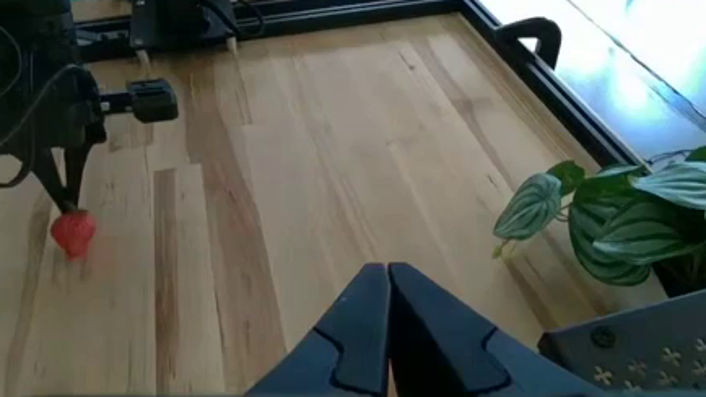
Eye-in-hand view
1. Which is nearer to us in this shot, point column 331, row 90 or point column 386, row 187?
Point column 386, row 187
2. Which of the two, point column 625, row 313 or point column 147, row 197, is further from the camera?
Point column 147, row 197
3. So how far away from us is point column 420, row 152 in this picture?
511 millimetres
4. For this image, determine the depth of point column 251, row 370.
353 millimetres
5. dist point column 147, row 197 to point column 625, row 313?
386 millimetres
